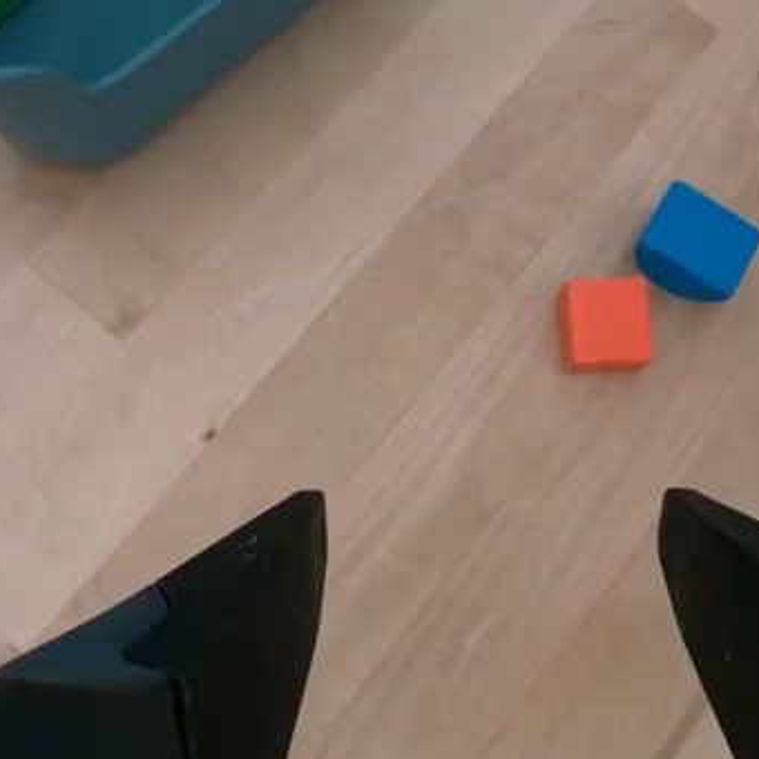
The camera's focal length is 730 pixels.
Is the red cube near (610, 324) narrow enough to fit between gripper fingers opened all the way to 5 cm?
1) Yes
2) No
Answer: 1) Yes
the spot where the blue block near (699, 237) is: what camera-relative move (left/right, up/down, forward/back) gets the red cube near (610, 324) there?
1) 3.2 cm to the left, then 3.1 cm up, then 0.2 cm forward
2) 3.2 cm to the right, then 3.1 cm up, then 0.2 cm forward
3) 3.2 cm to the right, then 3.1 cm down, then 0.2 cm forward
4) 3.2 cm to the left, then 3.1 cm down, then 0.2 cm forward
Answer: 2) 3.2 cm to the right, then 3.1 cm up, then 0.2 cm forward
